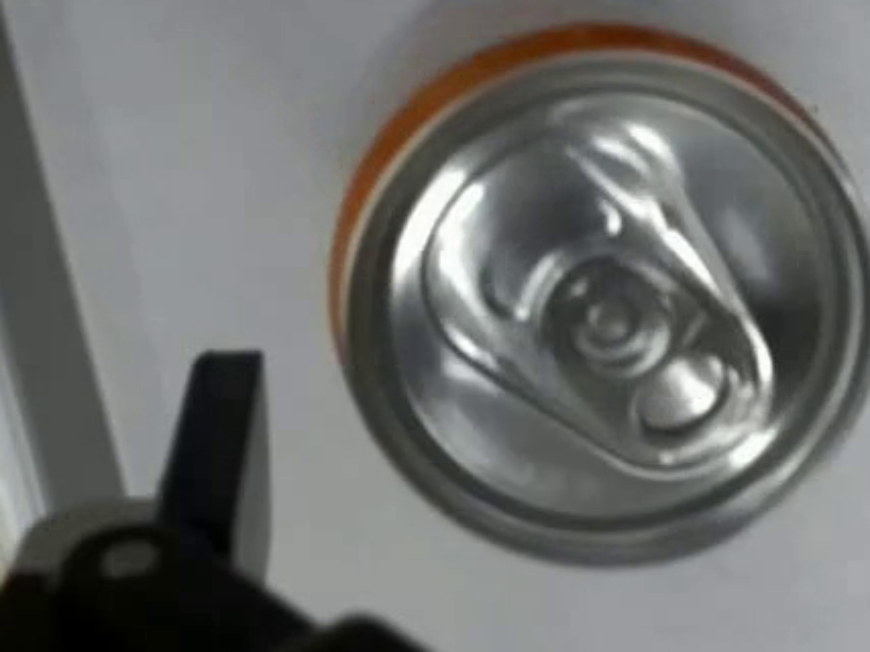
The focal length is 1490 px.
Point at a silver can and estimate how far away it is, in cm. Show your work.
Position in the image: (606, 267)
Edge pixels: (362, 415), (845, 173)
Apparent size = √((845 − 362)² + (415 − 173)²) = 540 px
Actual size ≈ 5.4 cm
Depth = focal length × actual size ÷ apparent size = 1490 × 5.4 ÷ 540 = 14.9 cm
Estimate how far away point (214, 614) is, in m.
0.11
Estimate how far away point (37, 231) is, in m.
0.25
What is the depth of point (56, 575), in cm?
11.4
